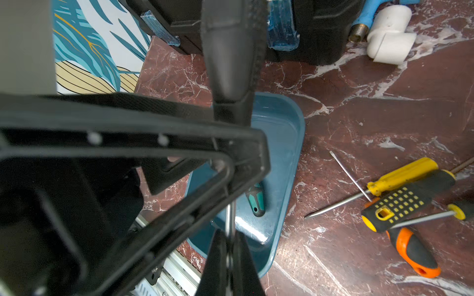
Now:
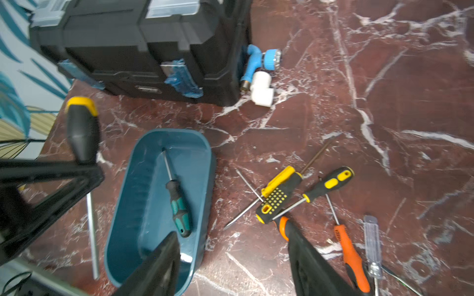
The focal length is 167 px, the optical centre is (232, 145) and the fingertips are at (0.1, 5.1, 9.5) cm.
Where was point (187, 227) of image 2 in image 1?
[261, 206]
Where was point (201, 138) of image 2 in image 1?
[290, 105]
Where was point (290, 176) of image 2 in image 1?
[430, 175]
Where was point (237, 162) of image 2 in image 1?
[330, 141]
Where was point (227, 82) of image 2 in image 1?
[344, 23]
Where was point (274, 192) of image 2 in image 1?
[400, 193]
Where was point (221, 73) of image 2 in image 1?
[342, 7]
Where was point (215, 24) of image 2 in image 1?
out of view
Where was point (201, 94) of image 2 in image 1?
[295, 46]
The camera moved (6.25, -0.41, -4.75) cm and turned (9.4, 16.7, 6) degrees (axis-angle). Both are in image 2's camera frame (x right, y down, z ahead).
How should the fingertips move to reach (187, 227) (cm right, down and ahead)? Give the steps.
Same point in image 1: (261, 206)
Lens distortion: small
Corrected for the turn = (261, 206) rotated by (-9.4, -16.7, -6) degrees = (220, 237)
Parallax in x = 220 - 187 = 33 px
Pixels from centre = 220 - 232 = -12 px
Depth = (focal length * move right - pixels from centre * move ahead) / parallax = (167 * 6.25 - (-12) * (-4.75)) / 33 = (1043.75 - 57) / 33 = 986.75 / 33 = 29.9 cm
Right of the camera: about -8.2 cm
Down from the camera: about 13.6 cm
From the fingertips = (right, down, depth) - fingertips = (-8.2, 13.6, 29.9) - (0.1, 5.1, 9.5) = (-8.3, 8.5, 20.4) cm
Would closing now pinch that exact spot? no
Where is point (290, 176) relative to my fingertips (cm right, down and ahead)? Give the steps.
Same point in image 1: (430, 175)
Lens distortion: small
Corrected for the turn = (430, 175) rotated by (-9.4, -16.7, -6) degrees = (347, 179)
Parallax in x = 347 - 290 = 57 px
Pixels from centre = 347 - 232 = 115 px
Depth = (focal length * move right - pixels from centre * move ahead) / parallax = (167 * 6.25 - 115 * (-4.75)) / 57 = (1043.75 - (-546.25)) / 57 = 1590 / 57 = 27.9 cm
Right of the camera: about 9.7 cm
Down from the camera: about 4.9 cm
From the fingertips = (right, down, depth) - fingertips = (9.7, 4.9, 27.9) - (0.1, 5.1, 9.5) = (9.6, -0.2, 18.4) cm
Would closing now pinch that exact spot? no
